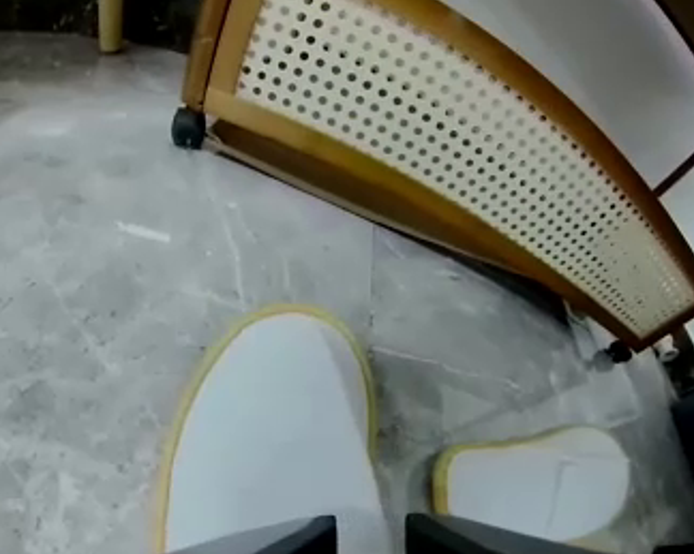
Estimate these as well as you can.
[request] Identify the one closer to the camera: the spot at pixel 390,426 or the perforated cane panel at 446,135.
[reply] spot at pixel 390,426
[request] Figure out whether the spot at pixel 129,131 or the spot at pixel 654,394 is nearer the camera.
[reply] spot at pixel 129,131
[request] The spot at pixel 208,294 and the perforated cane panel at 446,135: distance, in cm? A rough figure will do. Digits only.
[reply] 22
